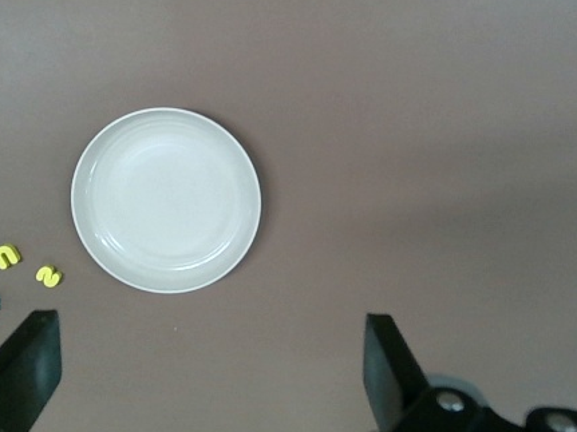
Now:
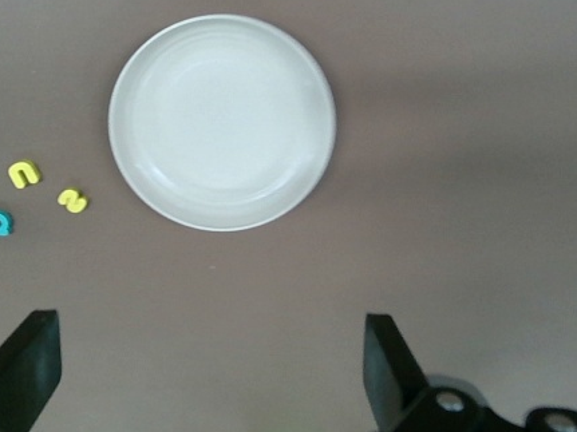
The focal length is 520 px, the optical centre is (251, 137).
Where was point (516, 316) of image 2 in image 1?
[461, 354]
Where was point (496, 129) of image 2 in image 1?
[408, 181]
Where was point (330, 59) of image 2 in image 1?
[253, 135]
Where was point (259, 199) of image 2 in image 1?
[207, 262]
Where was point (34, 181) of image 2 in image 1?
[14, 262]
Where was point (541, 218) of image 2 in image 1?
[466, 258]
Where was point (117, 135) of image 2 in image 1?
[79, 216]
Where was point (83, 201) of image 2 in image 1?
[57, 276]
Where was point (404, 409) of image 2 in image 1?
on the gripper
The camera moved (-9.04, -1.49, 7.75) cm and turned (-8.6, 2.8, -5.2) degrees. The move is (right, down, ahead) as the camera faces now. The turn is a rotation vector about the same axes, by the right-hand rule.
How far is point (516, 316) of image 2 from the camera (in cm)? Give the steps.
In image 1: (461, 354)
Lens distortion: small
Corrected for the turn = (461, 354) rotated by (8.6, -2.8, 5.2) degrees = (407, 280)
Disparity in x = 407 - 516 = -109 px
Pixels from centre = 407 - 251 = 156 px
Depth = (focal length * move right - pixels from centre * move ahead) / disparity = (520 * (-9.04) - 156 * 7.75) / (-109) = (-4700.8 - 1209) / (-109) = -5909.8 / (-109) = 54.2 cm
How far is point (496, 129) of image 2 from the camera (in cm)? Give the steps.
In image 1: (408, 181)
Lens distortion: small
Corrected for the turn = (408, 181) rotated by (8.6, -2.8, 5.2) degrees = (379, 116)
Disparity in x = 379 - 496 = -117 px
Pixels from centre = 379 - 251 = 128 px
Depth = (focal length * move right - pixels from centre * move ahead) / disparity = (520 * (-9.04) - 128 * 7.75) / (-117) = (-4700.8 - 992) / (-117) = -5692.8 / (-117) = 48.7 cm
